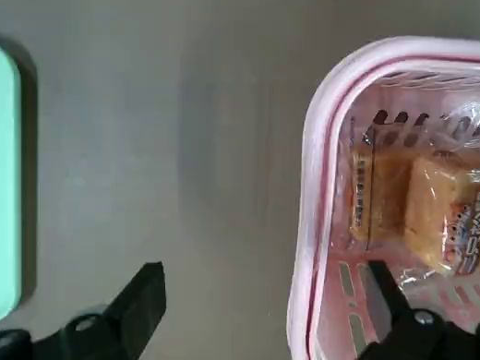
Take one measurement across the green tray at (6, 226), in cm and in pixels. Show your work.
Real size ≈ 24.8 cm
Edges: (6, 54), (6, 315)
Apparent size = 315 − 54 = 261 px
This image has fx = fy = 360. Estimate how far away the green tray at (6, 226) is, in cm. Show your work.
Depth = focal length × real size / apparent size = 360 × 24.8 / 261 = 34.2 cm
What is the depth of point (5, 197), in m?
0.327
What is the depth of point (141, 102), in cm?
31.5
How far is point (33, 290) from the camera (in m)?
0.346
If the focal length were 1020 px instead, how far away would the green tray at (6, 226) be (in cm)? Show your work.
Depth = focal length × real size / apparent size = 1020 × 24.8 / 261 = 96.9 cm
